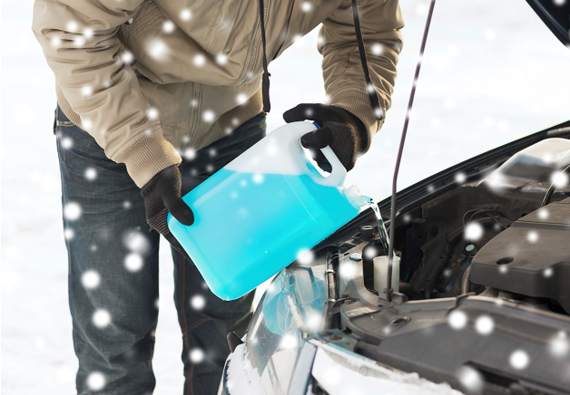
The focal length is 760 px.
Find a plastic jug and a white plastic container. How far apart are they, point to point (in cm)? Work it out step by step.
Plastic jug: pixel (264, 213), depth ≈ 124.8 cm
White plastic container: pixel (384, 274), depth ≈ 120.8 cm
Offset across the image ≈ 21.5 cm
Depth offset = 124.8 - 120.8 = 4.0 cm
Distance = √(offset across the image² + depth offset²) = √(21.5² + 4.0²) = 21.9 cm
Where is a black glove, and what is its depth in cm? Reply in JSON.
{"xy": [166, 204], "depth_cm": 128.3}
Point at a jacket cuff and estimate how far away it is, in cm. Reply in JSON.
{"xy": [147, 155], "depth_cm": 130.7}
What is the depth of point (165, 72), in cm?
137.0
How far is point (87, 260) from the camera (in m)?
1.50
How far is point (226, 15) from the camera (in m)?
1.32
